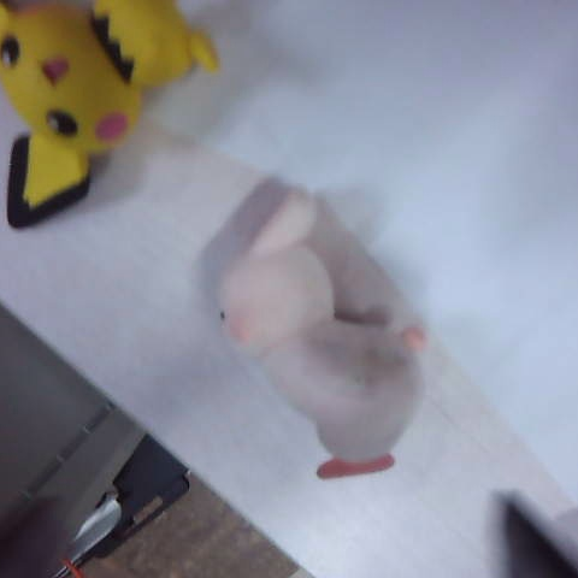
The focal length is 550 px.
What's the approach-axis offset to the bright yellow toy at (x=74, y=66) from the fingertips? Answer in centimeters. Number only. 6.6
Figure out if the end effector must move up or down in its own image frame to point at the bright yellow toy at (x=74, y=66). up
what's the side-to-side gap from the fingers to the bright yellow toy at (x=74, y=66)
Answer in centimeters. Number only. Count right as positive. -5.0
